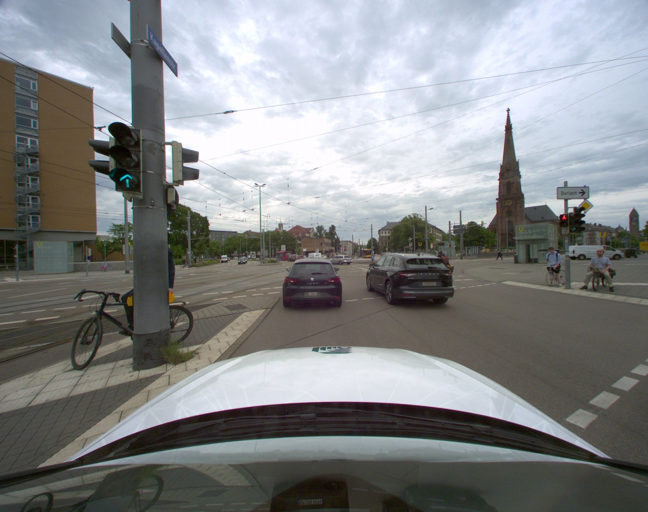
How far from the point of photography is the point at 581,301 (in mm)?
7961

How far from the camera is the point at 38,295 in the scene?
11.1m

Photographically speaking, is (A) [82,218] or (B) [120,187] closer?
(B) [120,187]

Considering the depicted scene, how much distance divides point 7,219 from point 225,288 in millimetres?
62104

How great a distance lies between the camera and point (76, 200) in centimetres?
4993

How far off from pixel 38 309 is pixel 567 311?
16049 millimetres

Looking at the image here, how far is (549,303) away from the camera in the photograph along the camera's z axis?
301 inches

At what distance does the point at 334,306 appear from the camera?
21.8 feet

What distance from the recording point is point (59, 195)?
48.3 m

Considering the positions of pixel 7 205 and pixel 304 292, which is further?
pixel 7 205

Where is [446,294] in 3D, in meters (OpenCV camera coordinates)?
(3.17, 1.06, 6.50)

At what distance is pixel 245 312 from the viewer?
6450 millimetres

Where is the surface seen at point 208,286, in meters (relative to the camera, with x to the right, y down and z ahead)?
(-6.29, 1.67, 12.71)

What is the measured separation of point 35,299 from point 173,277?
31.7 feet

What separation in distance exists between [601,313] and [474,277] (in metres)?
9.58

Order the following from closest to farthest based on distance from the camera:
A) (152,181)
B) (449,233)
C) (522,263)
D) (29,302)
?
(152,181) < (29,302) < (522,263) < (449,233)

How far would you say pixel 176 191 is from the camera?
3665 mm

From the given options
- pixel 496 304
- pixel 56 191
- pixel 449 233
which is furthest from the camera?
pixel 56 191

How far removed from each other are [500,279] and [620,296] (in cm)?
562

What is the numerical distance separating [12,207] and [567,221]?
249 feet

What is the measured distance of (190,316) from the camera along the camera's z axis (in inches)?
172

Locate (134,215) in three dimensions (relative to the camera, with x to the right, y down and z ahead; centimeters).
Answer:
(-268, -53, 334)
